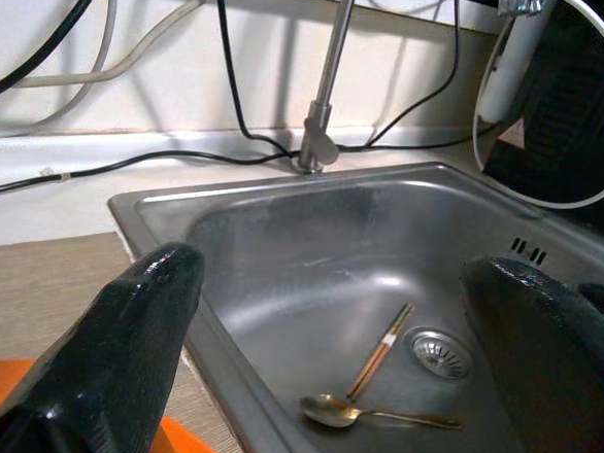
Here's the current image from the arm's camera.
How far off is the spoon @ (x=339, y=409) from whoever took this picture in m? Number only. -> 0.462
Compute the depth of the drain @ (x=441, y=356) in camera coordinates. Report lengths in m. Number only. -> 0.594
How far from the spoon @ (x=339, y=409) is the surface at (x=393, y=249) in m? Number only. -> 0.292
Estimate the distance between the camera and the surface at (x=393, y=249). Report lengths in m. Number only. -> 0.677
How far back from the lens is the surface at (x=426, y=228) in m? Number only. -> 0.660
Where along the depth axis is the chopstick @ (x=379, y=352), counting from the camera in m? Number only. -> 0.571
How far away from the viewer does the surface at (x=118, y=172) sit in m? Number only. -> 0.462
